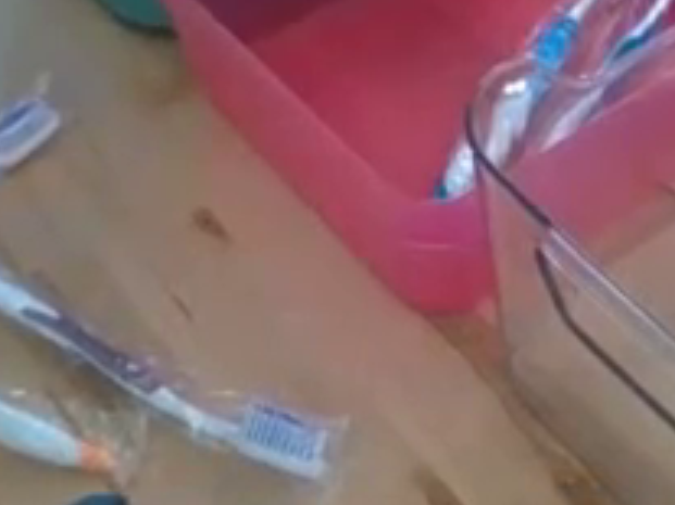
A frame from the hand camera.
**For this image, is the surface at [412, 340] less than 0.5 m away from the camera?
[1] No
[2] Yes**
[2] Yes

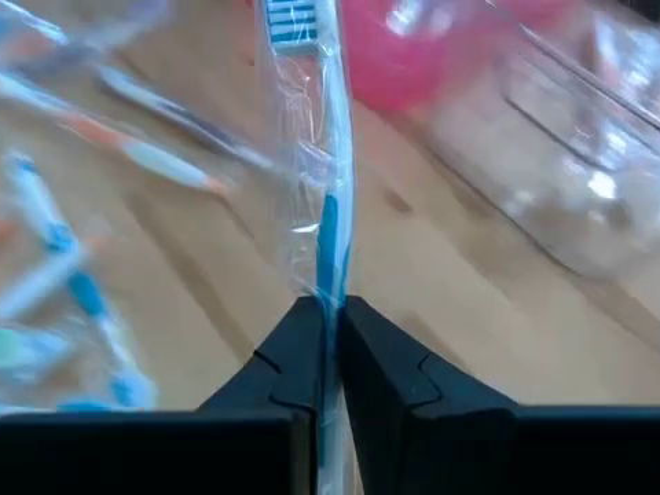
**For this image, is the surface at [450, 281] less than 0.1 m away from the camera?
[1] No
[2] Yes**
[1] No

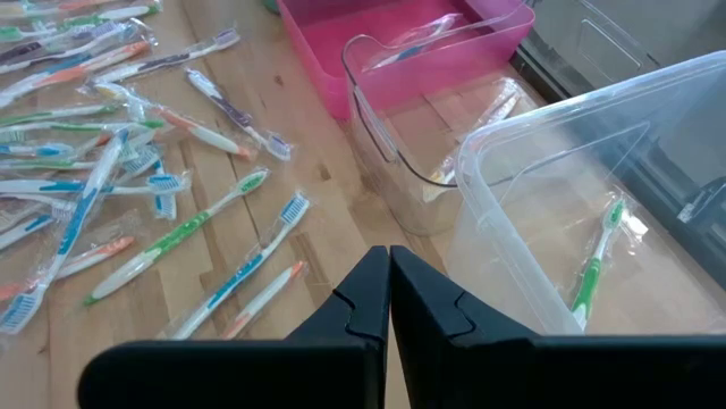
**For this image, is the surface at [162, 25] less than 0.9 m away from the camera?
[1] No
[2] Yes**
[2] Yes

